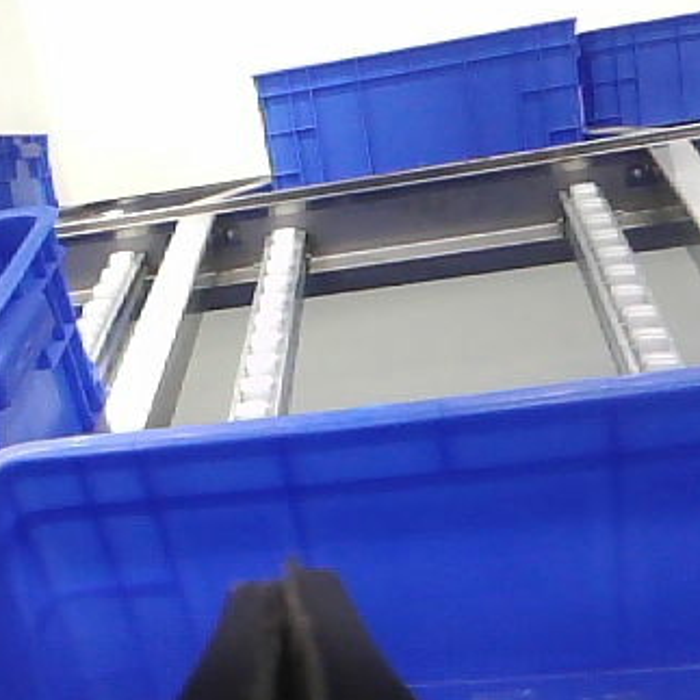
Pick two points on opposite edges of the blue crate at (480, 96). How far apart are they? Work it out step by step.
Physical size ≈ 38.7 cm
Edges: (266, 131), (576, 80)
Apparent size = sqrt((576 - 266)^2 + (131 - 80)^2) = 314 px
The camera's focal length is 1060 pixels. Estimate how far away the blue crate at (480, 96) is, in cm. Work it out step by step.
Distance = focal length * physical size / apparent size = 1060 * 38.7 / 314 = 130.6 cm
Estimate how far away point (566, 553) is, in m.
0.465
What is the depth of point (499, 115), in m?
1.329
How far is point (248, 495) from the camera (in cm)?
46.4
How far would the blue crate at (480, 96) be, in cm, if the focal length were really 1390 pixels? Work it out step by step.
Distance = focal length * physical size / apparent size = 1390 * 38.7 / 314 = 171.3 cm
